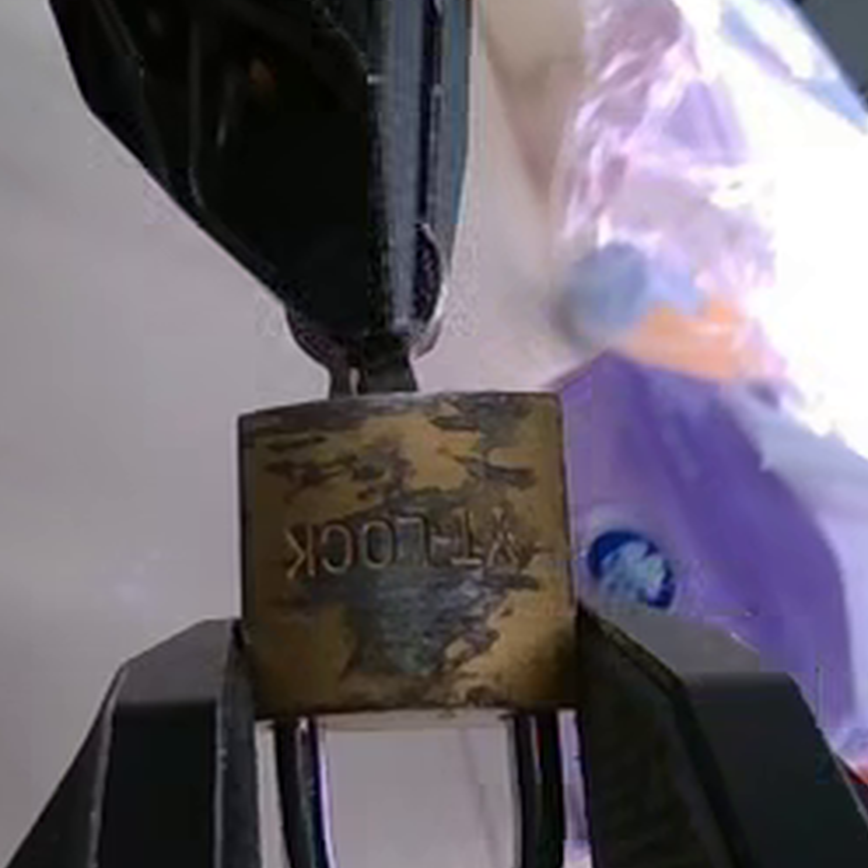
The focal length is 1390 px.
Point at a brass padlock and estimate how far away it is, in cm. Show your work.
Location: (407, 572)
Edge pixels: (244, 559), (569, 549)
Apparent size = √((569 − 244)² + (559 − 549)²) = 325 px
Physical size ≈ 2.3 cm
Depth = focal length × physical size / apparent size = 1390 × 2.3 / 325 = 9.8 cm
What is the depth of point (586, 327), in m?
0.42
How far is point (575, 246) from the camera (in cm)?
42.8
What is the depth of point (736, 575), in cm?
28.2
